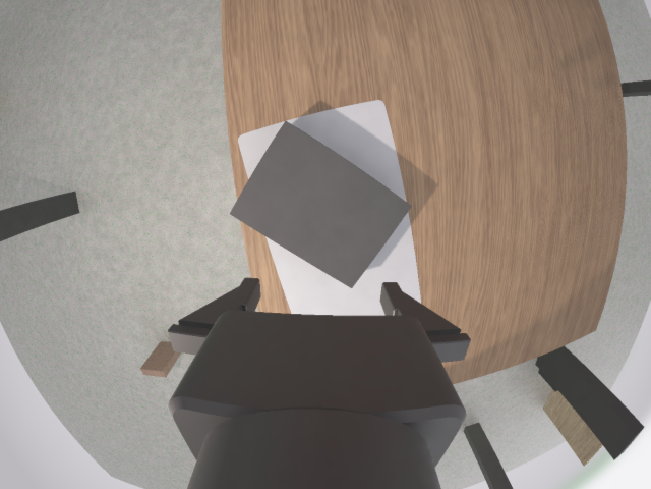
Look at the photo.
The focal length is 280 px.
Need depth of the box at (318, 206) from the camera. 42.6 centimeters
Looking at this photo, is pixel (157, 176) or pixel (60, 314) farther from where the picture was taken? pixel (60, 314)
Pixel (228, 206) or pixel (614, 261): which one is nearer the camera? pixel (614, 261)
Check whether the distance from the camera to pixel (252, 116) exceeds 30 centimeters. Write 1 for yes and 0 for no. 1
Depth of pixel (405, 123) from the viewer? 44.7 centimeters
